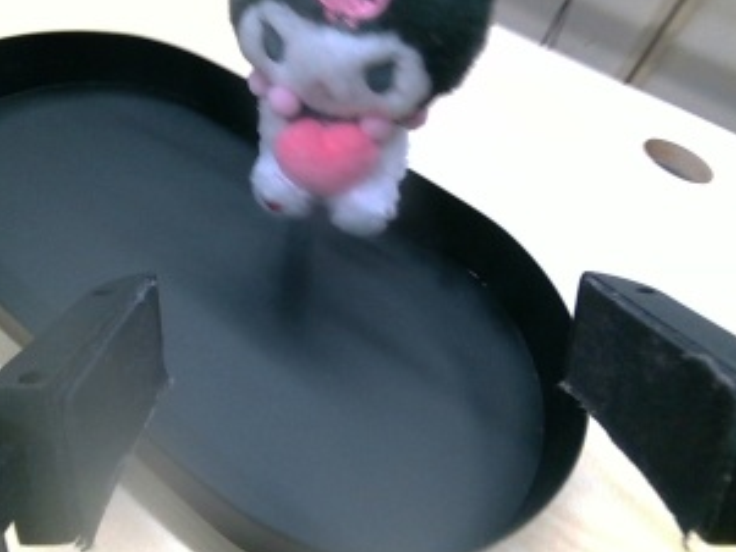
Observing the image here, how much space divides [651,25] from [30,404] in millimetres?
1461

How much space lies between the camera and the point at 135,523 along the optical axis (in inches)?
5.75

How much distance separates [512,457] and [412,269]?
8.6 centimetres

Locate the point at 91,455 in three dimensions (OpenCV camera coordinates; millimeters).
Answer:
(-38, 24, 69)

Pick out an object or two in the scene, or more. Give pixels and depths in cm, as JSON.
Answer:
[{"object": "plush", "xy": [341, 59], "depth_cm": 14.3}]

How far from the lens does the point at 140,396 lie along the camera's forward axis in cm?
8.8

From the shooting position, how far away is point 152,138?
0.255 meters

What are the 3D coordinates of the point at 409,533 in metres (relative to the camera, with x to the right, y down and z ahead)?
(0.012, 0.078, 0.163)

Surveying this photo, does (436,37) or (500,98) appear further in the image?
(500,98)

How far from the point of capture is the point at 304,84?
15.0 centimetres

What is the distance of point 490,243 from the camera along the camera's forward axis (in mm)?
227

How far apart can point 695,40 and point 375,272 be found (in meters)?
1.299

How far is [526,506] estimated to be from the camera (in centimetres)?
16.8

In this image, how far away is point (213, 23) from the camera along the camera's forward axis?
13.98 inches

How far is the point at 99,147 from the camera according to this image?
242 millimetres

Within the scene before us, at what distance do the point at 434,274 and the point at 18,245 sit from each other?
0.170m

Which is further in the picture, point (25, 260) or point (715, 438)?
point (25, 260)

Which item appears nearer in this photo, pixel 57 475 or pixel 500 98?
pixel 57 475
